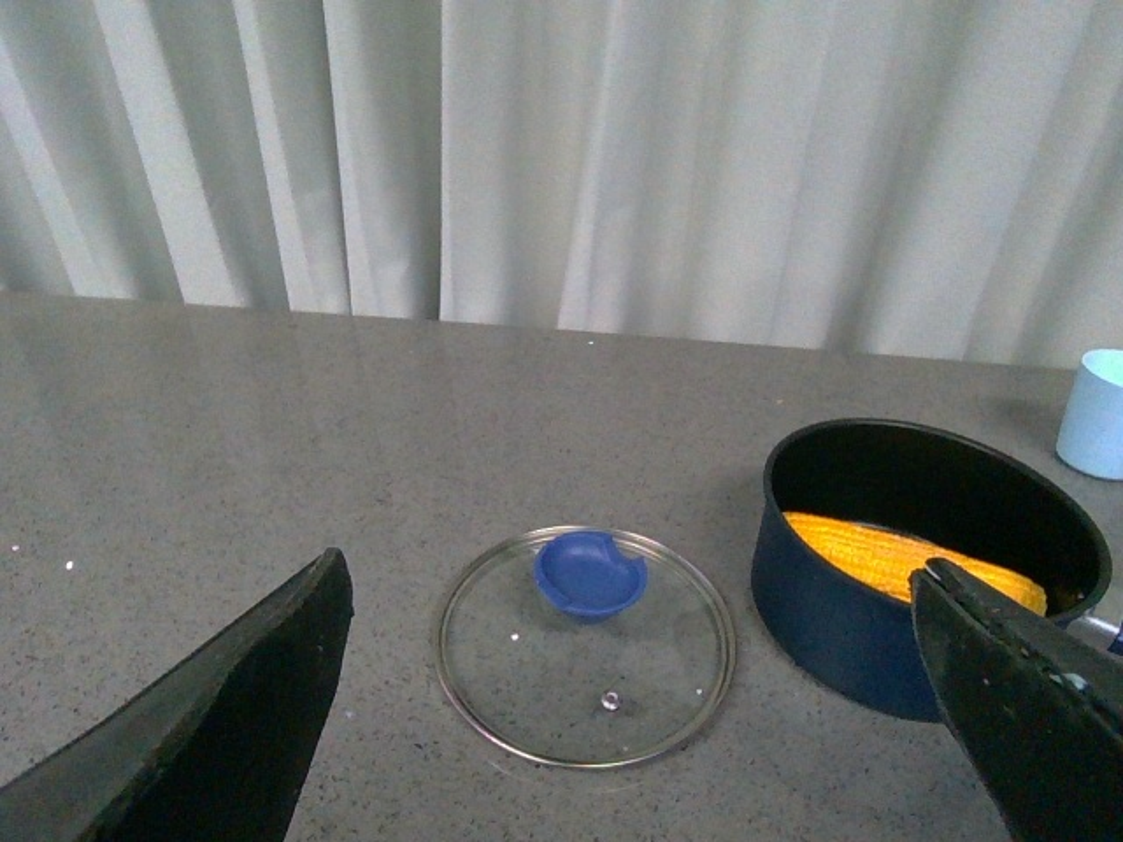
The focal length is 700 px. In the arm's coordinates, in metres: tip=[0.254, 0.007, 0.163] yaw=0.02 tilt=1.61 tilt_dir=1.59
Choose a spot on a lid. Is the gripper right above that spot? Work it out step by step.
Lid: at (567, 685)
Going straight down, the gripper lands: below the picture
Offset right in the picture ≈ 0.003 m
Offset up in the picture ≈ 0.187 m
Picture right, in the arm's axes = (cos(yaw), sin(yaw)) = (cos(0.02), sin(0.02)) = (1.000, 0.020)
Picture up, in the arm's axes = (-sin(yaw), cos(yaw)) = (-0.020, 1.000)
Move = offset right × picture right + offset up × picture up = 0.003 × (1.000, 0.020) + 0.187 × (-0.020, 1.000) = (-0.001, 0.187) m
Goal = tip + move = (0.254, 0.007) + (-0.001, 0.187) = (0.253, 0.194) m
Length of the move = √((-0.001)² + 0.187²) = 0.187 m
Lined up (within 0.02 m)? 0.187 ≥ 0.02, so no
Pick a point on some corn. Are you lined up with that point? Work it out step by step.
Corn: at (879, 556)
Going straight down, the gripper lands: below the picture
Offset right in the picture ≈ 0.187 m
Offset up in the picture ≈ 0.248 m
Picture right, in the arm's axes = (cos(yaw), sin(yaw)) = (cos(0.02), sin(0.02)) = (1.000, 0.020)
Picture up, in the arm's axes = (-sin(yaw), cos(yaw)) = (-0.020, 1.000)
Move = offset right × picture right + offset up × picture up = 0.187 × (1.000, 0.020) + 0.248 × (-0.020, 1.000) = (0.182, 0.252) m
Goal = tip + move = (0.254, 0.007) + (0.182, 0.252) = (0.436, 0.259) m
Length of the move = √(0.182² + 0.252²) = 0.311 m
Lined up (within 0.02 m)? 0.311 ≥ 0.02, so no
